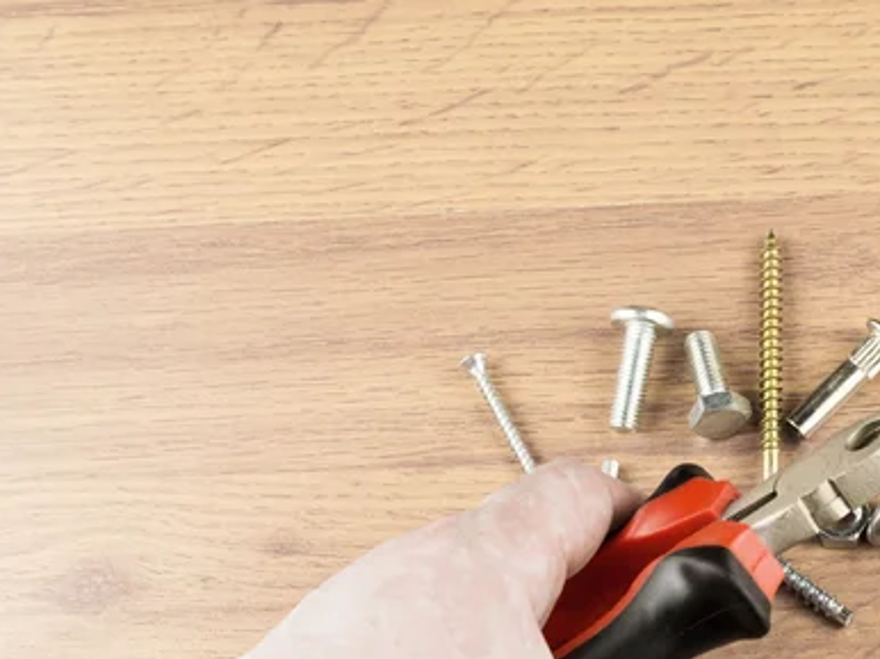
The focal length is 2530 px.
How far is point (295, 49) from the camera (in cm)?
57.5
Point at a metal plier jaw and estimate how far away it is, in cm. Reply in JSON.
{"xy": [878, 450], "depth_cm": 44.7}
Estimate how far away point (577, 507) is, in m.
0.457
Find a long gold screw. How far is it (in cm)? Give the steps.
Pixel: (771, 356)
Opposite edges: (769, 477), (771, 231)
Apparent size = sqrt((771 - 769)^2 + (477 - 231)^2) = 246 px
Physical size: about 5.1 cm
Distance from the camera = focal length * physical size / apparent size = 2530 * 5.1 / 246 = 52.5 cm
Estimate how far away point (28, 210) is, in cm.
56.3
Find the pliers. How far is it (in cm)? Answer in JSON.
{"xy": [744, 537], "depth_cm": 44.3}
